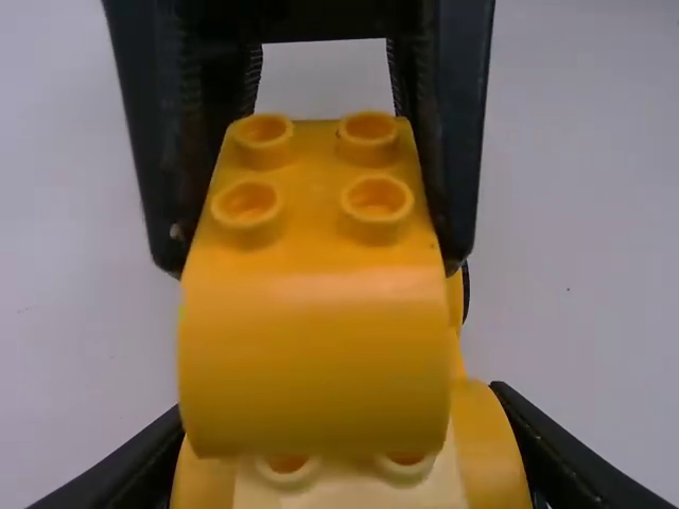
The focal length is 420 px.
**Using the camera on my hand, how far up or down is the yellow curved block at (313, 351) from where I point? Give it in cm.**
4.1 up

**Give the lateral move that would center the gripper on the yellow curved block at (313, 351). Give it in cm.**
0.5 left

